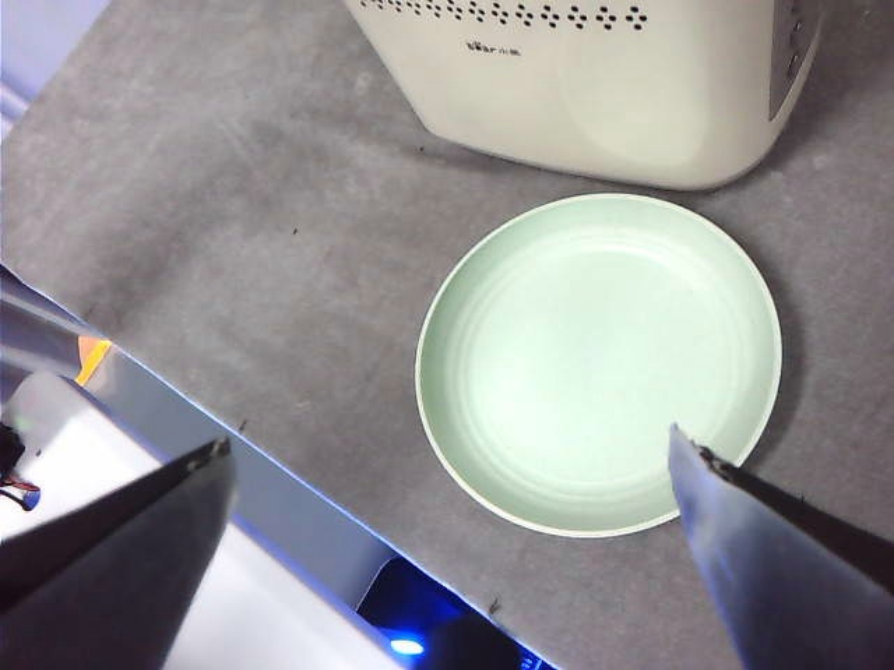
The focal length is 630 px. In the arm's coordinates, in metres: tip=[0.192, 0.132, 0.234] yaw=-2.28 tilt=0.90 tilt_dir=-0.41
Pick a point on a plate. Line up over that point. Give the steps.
Plate: pixel (601, 363)
Where the gripper would land: (604, 578)
Error right in the picture ~ 0.011 m
Error up in the picture ~ 0.115 m
Picture right, in the arm's axes = (cos(yaw), sin(yaw)) = (cos(-2.28), sin(-2.28)) = (-0.651, -0.759)
Picture up, in the arm's axes = (-sin(yaw), cos(yaw)) = (0.759, -0.651)
Move = error right * picture right + error up * picture up = 0.011 * (-0.651, -0.759) + 0.115 * (0.759, -0.651) = (0.080, -0.083) m
Target = tip + move = (0.192, 0.132) + (0.080, -0.083) = (0.272, 0.049) m
Distance to move = sqrt(0.080**2 + (-0.083)**2) = 0.115 m
Lined up before the move (within 0.02 m)? 0.115 >= 0.02, so no
